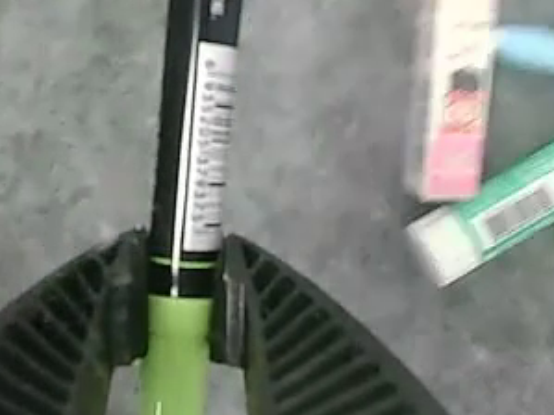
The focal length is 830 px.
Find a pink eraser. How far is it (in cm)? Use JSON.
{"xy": [454, 93], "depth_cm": 22.5}
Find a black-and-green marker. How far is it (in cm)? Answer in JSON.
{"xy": [208, 54], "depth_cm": 12.3}
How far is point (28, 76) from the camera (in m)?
0.22
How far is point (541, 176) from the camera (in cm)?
23.3
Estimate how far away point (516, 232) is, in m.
0.23
